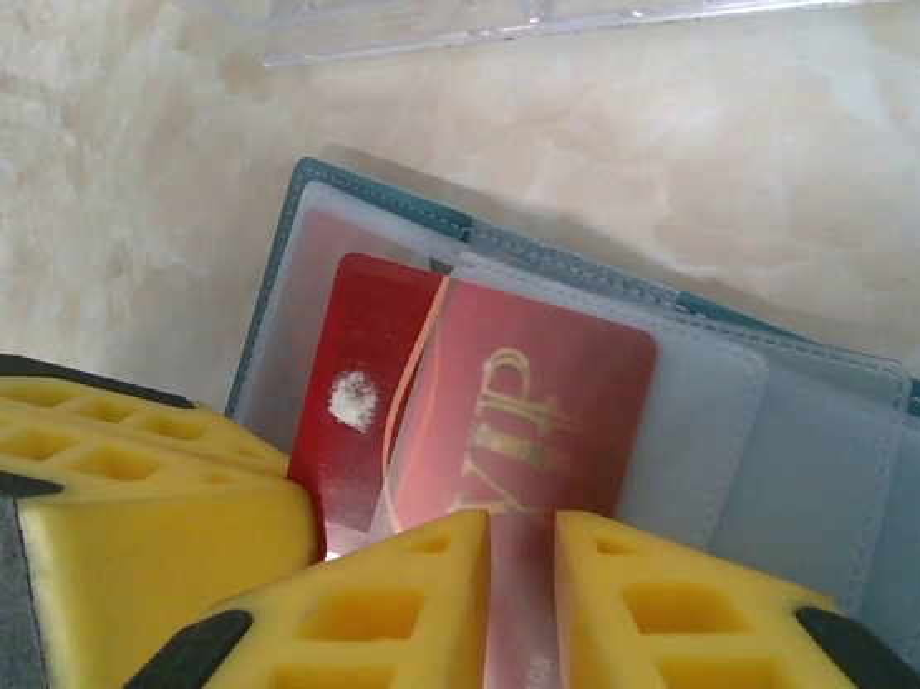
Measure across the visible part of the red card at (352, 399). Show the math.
Actual size ≈ 4.5 cm
Edge pixels: (318, 520), (392, 264)
Apparent size = sqrt((392 - 318)^2 + (520 - 264)^2) = 266 px
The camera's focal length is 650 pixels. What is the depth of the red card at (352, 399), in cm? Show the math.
Distance = focal length * actual size / apparent size = 650 * 4.5 / 266 = 11.0 cm
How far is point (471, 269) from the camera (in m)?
0.109
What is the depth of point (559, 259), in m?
0.114
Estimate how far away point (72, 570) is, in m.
0.083
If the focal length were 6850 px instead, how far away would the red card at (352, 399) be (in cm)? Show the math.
Distance = focal length * actual size / apparent size = 6850 * 4.5 / 266 = 115.9 cm
